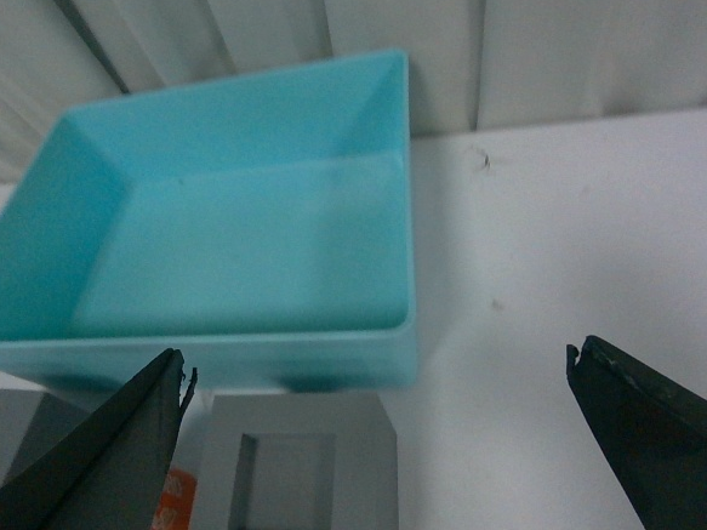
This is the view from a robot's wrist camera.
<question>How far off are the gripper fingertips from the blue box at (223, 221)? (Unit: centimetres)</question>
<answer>Around 36.8 centimetres, I'd say.</answer>
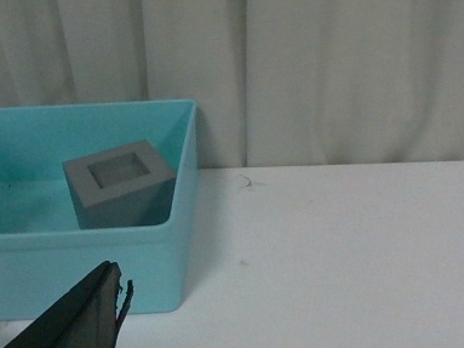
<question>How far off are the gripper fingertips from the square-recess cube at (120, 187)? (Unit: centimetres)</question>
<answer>Around 37.1 centimetres, I'd say.</answer>
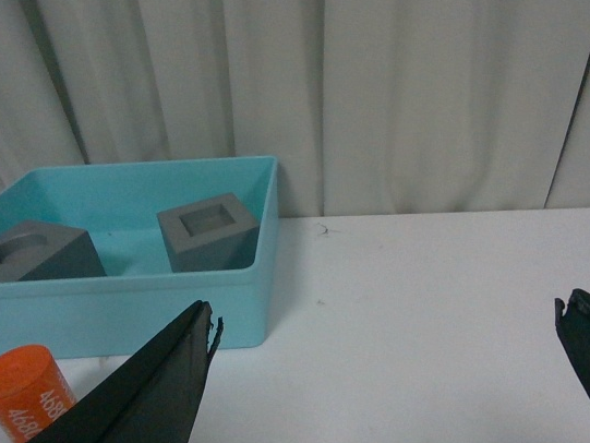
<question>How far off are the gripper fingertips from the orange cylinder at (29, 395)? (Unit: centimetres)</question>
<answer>Around 31.8 centimetres, I'd say.</answer>
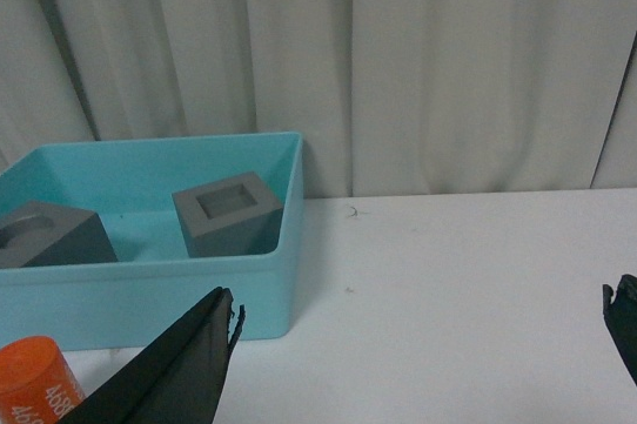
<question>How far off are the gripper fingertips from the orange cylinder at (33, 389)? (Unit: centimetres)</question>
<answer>Around 31.8 centimetres, I'd say.</answer>
